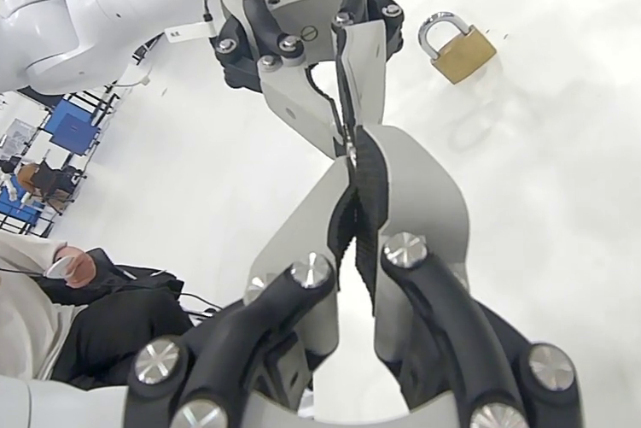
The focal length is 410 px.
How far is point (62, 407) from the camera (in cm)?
33.3
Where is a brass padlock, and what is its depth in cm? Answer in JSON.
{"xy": [466, 53], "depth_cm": 33.4}
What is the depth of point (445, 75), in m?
0.348
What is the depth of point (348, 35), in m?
0.163
